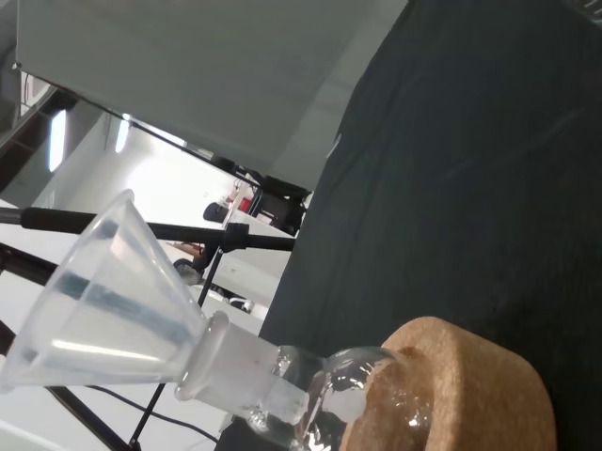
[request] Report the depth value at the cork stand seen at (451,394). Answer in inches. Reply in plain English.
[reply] The camera sees the cork stand seen at (451,394) at a depth of 5.8 in.
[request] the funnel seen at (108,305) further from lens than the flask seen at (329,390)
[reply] No
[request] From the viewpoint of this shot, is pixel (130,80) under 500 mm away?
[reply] No
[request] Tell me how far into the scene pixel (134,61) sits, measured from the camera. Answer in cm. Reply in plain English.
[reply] The camera is separated from pixel (134,61) by 125.7 cm.
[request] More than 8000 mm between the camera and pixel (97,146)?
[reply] No
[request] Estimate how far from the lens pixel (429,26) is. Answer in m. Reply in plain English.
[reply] Pixel (429,26) sits 0.575 m from the camera.
